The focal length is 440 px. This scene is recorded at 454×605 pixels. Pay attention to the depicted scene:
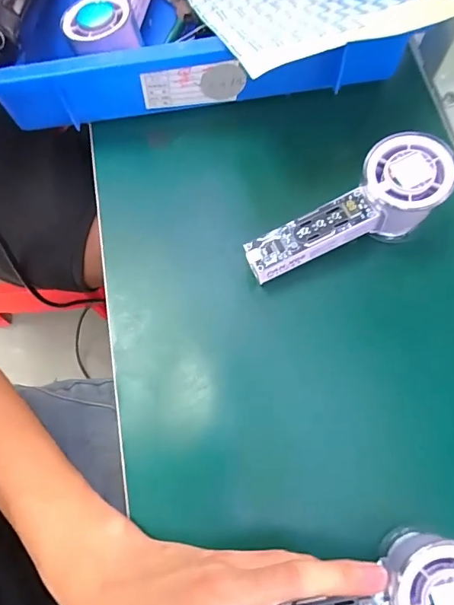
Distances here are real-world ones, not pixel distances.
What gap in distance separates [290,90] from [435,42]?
0.126 meters

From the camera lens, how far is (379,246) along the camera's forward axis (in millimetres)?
344

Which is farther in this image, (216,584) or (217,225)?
(217,225)

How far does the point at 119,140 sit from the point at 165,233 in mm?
92

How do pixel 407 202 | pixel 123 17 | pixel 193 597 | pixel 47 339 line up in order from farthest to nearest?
pixel 47 339 → pixel 123 17 → pixel 407 202 → pixel 193 597

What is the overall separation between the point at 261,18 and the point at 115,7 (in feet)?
0.384

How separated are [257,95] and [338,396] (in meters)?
0.274

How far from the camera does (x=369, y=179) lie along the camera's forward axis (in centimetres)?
30.7

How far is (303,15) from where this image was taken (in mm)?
340

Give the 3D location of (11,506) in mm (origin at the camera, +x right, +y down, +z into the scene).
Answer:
(-131, 124, 263)

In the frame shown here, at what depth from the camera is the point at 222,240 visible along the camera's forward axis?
41.1cm

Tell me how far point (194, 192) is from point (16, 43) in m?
0.177

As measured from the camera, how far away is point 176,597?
22.4 centimetres

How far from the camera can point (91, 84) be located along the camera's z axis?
0.336 meters

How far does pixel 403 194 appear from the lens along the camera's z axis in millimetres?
295

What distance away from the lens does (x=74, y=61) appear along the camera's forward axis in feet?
1.062

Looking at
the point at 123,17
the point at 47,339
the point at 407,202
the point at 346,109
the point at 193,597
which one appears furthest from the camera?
the point at 47,339

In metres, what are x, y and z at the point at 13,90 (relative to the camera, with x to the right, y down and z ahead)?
(-0.164, -0.163, 0.332)

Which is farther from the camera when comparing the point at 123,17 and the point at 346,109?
the point at 346,109

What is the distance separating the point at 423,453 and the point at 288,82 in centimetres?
32.6

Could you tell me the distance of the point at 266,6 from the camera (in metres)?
0.373

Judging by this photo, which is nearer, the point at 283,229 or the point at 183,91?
the point at 283,229

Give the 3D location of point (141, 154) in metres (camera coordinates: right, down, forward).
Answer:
(-0.078, -0.134, 0.396)
